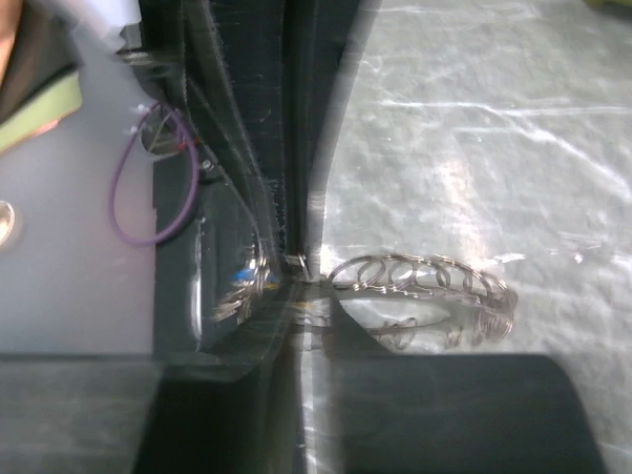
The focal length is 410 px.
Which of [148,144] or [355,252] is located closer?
[355,252]

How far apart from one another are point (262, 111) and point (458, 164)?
12.97 inches

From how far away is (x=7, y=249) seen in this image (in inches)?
20.92

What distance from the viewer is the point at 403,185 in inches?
16.21

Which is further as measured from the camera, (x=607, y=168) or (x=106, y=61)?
(x=106, y=61)

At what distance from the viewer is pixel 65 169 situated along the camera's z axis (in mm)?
549

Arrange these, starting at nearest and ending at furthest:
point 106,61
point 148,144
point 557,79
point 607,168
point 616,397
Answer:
point 616,397, point 607,168, point 557,79, point 148,144, point 106,61

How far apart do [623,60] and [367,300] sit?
0.339 meters

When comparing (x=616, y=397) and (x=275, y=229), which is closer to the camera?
(x=275, y=229)

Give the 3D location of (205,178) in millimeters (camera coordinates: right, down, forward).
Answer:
(-127, -67, 473)

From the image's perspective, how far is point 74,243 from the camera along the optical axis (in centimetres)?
50.2

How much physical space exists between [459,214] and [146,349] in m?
0.341

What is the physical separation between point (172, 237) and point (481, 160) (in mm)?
336

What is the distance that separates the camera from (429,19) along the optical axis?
47.0 cm

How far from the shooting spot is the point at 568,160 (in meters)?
0.374

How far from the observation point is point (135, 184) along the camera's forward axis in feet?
1.657

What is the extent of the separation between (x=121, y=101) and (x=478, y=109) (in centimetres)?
46.1

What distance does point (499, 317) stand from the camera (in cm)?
34.6

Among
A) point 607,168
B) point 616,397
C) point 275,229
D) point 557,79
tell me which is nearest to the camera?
point 275,229

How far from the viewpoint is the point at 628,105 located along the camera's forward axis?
0.375 meters

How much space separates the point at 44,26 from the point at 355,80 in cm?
53.6

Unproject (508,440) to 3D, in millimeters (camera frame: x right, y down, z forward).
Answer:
(14, 15, 30)

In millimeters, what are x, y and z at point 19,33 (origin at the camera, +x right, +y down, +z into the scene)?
(-488, -335, 673)
